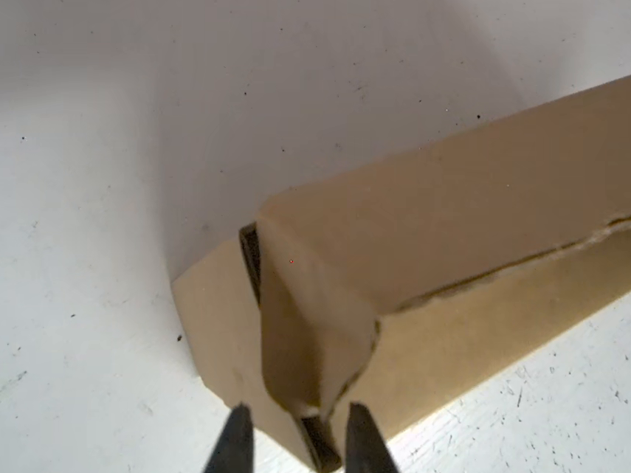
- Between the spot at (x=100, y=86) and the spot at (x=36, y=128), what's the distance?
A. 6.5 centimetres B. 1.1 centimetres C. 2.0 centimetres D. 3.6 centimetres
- D
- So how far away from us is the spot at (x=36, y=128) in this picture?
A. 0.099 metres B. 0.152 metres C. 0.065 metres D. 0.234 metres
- D
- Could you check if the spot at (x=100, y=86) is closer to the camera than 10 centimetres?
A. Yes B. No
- B
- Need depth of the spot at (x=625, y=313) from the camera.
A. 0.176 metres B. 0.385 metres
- B
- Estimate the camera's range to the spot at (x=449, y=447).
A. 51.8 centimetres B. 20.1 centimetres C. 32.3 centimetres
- C
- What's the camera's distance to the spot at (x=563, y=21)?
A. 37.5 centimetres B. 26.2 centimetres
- A
